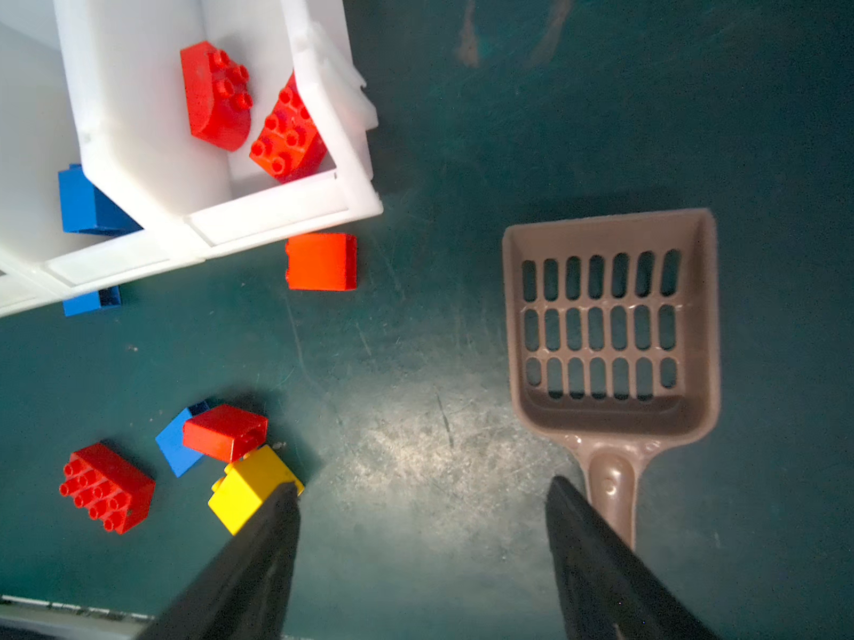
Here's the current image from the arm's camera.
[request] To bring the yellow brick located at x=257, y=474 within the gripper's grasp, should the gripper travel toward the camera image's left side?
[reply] Yes.
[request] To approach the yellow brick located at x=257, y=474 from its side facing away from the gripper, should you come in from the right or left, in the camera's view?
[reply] Left.
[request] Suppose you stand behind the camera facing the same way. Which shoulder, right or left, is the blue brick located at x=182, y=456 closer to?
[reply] Left.
